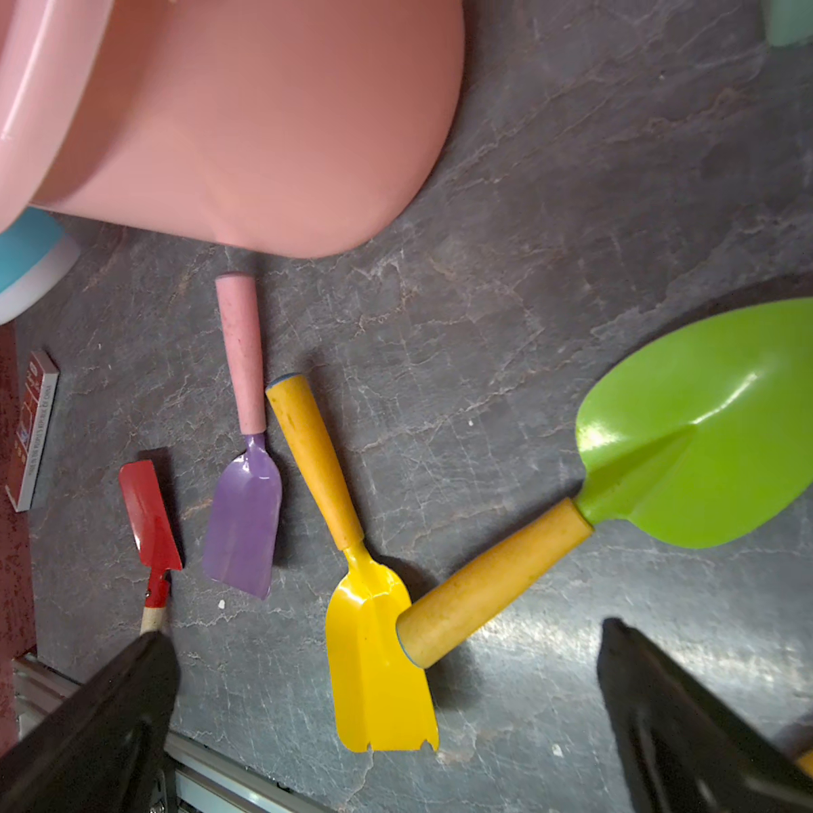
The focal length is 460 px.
left or right of the gripper, the purple blade? Tell me briefly.
Easy: left.
Forward distance along the tool axis, fingertips to the purple blade? (Unit: mm) Tell me briefly.
205 millimeters in the pointing direction.
